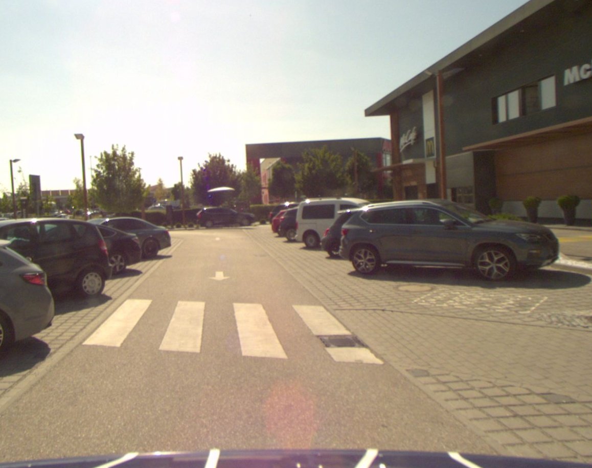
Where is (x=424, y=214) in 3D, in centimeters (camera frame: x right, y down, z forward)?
(255, -42, 1039)

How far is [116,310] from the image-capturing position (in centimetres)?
809

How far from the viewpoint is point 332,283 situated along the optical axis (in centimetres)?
1089

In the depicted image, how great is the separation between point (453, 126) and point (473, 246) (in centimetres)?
2313

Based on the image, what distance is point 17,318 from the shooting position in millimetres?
4884

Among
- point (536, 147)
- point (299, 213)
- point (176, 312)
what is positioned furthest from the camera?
point (536, 147)

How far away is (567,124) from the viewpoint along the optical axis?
19.5 meters

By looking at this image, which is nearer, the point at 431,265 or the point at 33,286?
the point at 33,286

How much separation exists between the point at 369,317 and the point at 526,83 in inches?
817

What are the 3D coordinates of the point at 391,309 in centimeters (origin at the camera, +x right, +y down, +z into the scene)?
(151, 127, 834)

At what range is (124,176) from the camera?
23893mm

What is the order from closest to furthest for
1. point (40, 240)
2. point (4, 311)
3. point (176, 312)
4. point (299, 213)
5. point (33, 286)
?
point (4, 311), point (33, 286), point (176, 312), point (40, 240), point (299, 213)

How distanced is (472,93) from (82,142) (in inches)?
878

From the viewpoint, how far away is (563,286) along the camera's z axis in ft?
31.7

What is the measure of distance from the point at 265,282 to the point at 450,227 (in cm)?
416

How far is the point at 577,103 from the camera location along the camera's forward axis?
21.2 metres

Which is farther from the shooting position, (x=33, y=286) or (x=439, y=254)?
(x=439, y=254)

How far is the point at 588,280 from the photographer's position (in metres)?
9.99

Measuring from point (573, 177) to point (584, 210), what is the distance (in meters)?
1.47

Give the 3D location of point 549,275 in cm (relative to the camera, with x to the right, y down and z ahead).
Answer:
(500, 84, 1065)

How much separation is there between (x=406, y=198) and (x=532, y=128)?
15.5m

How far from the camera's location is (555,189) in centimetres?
2281

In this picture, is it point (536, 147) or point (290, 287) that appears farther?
point (536, 147)
